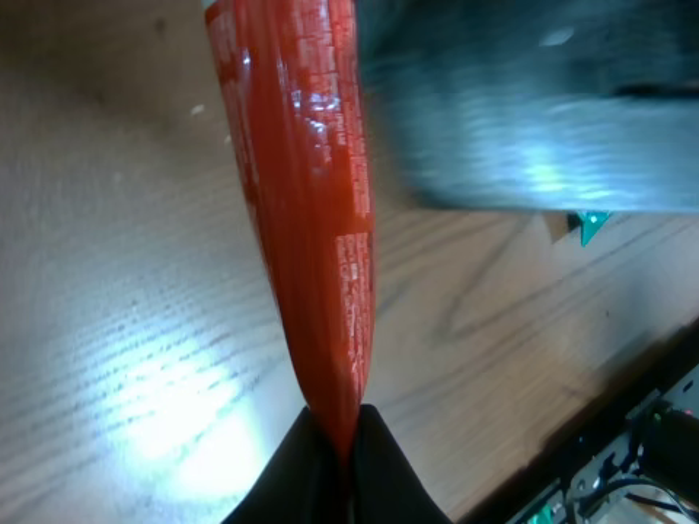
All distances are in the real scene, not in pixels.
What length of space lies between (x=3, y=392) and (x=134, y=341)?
0.053 metres

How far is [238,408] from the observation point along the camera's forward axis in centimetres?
24.4

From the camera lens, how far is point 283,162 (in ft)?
0.224

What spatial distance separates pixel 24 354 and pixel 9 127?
0.298 ft

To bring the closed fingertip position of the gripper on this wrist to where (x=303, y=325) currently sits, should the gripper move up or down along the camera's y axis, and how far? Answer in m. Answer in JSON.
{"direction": "up", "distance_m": 0.024}

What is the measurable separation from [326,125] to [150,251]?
0.161 m

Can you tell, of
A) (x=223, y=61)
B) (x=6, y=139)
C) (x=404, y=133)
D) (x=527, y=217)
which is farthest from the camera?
(x=527, y=217)

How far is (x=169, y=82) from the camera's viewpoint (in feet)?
0.641

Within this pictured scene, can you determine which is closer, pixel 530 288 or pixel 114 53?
pixel 114 53

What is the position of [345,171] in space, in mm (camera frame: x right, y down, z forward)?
(-1, -14, 71)

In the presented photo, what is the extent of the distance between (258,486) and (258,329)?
18.1 centimetres

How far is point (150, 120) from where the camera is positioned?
0.638 ft

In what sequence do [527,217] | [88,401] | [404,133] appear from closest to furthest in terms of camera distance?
[88,401], [404,133], [527,217]

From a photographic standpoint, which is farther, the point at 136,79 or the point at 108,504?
the point at 108,504

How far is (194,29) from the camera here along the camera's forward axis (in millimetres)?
196

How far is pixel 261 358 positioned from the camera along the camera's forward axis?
0.245m

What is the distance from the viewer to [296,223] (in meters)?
0.069

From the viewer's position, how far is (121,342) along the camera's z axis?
8.17 inches

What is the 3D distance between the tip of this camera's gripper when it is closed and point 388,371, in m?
0.198

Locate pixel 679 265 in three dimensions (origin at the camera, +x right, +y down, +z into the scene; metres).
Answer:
(0.295, 0.003, 0.430)

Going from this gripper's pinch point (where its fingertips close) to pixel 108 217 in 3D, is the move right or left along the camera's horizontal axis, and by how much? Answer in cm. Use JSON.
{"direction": "left", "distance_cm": 9.7}

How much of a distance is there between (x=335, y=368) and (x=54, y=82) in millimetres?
173

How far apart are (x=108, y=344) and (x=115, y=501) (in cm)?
8.1

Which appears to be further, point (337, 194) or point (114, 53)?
point (114, 53)

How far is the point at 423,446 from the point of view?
0.317 metres

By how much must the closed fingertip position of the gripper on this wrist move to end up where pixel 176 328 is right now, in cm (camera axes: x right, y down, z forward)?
(-7.7, -0.3, 12.3)

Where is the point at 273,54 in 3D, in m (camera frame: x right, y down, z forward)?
(-0.011, -0.030, 0.067)
